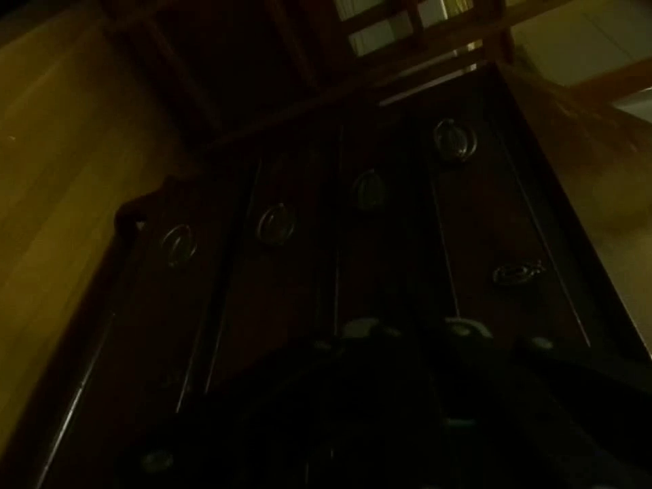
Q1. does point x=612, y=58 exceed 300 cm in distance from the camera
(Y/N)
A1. N

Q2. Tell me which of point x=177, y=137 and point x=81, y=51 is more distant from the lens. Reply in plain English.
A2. point x=177, y=137

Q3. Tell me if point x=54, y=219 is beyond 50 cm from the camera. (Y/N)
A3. Y

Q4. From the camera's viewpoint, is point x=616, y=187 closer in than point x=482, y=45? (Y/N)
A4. Y

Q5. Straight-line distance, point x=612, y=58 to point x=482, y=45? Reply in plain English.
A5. Just about 40 cm.

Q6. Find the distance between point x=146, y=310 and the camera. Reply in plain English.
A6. Estimated at 76 cm.

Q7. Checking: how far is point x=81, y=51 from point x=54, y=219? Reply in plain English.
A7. Roughly 44 cm in a straight line.

